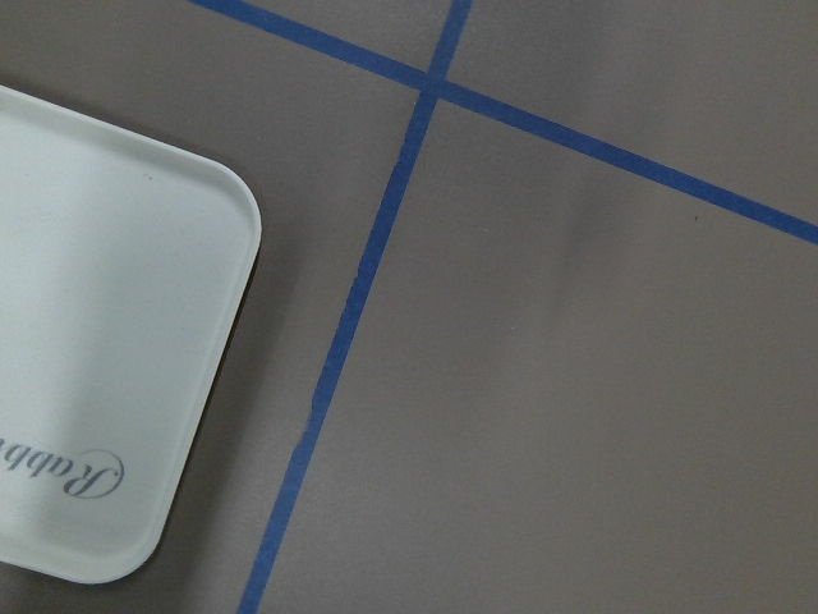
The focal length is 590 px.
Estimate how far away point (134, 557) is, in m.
0.309
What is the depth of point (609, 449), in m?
0.336
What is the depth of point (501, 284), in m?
0.326
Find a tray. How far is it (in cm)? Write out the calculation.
Position in the image: (132, 236)
Opposite edges: (130, 132), (130, 571)
Apparent size = 571 − 132 = 439 px
Actual size ≈ 22.7 cm
Distance = focal length × actual size / apparent size = 590 × 22.7 / 439 = 30.5 cm
